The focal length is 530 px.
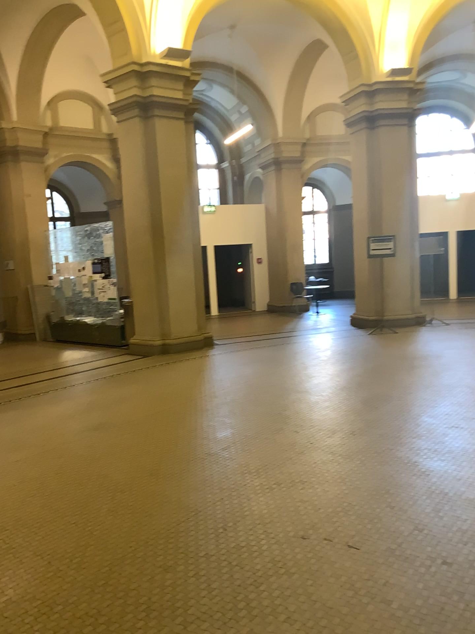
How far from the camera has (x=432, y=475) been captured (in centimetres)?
353

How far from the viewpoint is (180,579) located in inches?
101

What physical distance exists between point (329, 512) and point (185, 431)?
188cm

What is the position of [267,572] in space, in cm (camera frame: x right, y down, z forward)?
(15, 128, 257)

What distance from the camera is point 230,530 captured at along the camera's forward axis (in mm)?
2980

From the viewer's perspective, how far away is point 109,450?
430 centimetres

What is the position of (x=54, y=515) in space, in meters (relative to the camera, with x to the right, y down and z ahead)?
(-1.13, 1.27, 3.27)

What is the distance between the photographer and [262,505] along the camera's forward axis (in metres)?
3.26

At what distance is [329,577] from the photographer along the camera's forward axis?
2506 mm

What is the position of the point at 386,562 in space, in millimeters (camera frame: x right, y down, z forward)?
(738, 1244, 2594)

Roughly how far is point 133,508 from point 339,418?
2.18m

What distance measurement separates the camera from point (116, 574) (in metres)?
2.62

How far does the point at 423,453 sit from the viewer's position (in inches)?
154

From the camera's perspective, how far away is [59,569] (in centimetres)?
268
